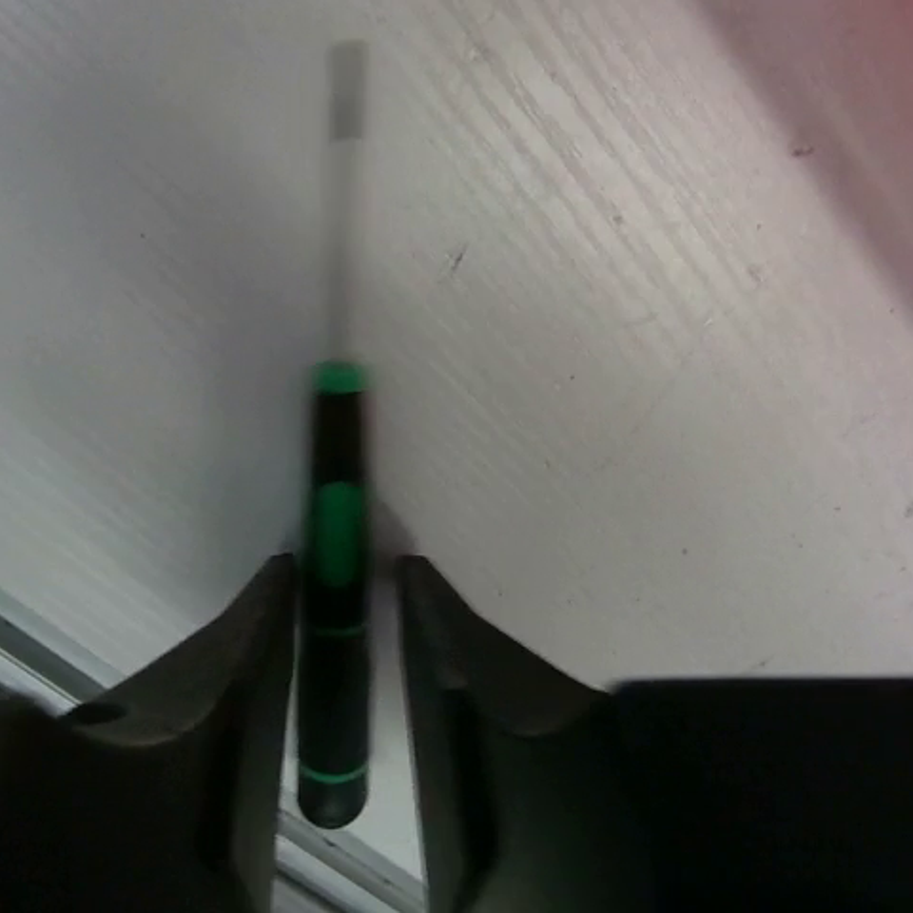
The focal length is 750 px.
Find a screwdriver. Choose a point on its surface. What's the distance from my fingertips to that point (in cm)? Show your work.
Where the fingertips would meet: at (345, 579), depth ≈ 14.9 cm
Screwdriver: at (335, 657), depth ≈ 14.5 cm
Ahead = object depth − fingertip depth = 14.5 − 14.9 = -0.4 cm
Right of the fingertips ≈ -0.2 cm
Down from the fingertips ≈ 1.5 cm
Total distance = √(ahead² + right² + down²) = √((-0.4)² + (-0.2)² + 1.5²) = 1.6 cm
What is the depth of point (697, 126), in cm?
11.6
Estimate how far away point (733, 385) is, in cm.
13.4
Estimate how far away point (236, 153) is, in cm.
11.6
